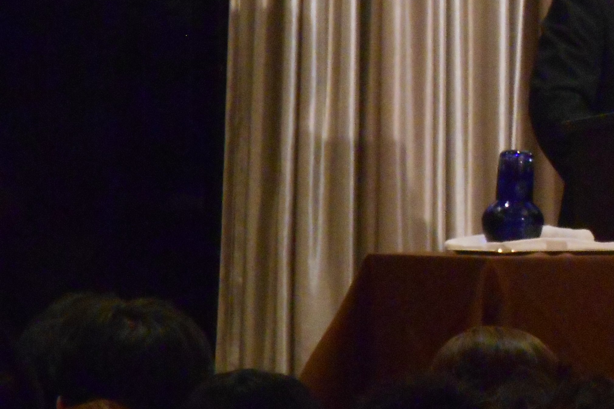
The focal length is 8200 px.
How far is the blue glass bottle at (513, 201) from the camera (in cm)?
1475.0
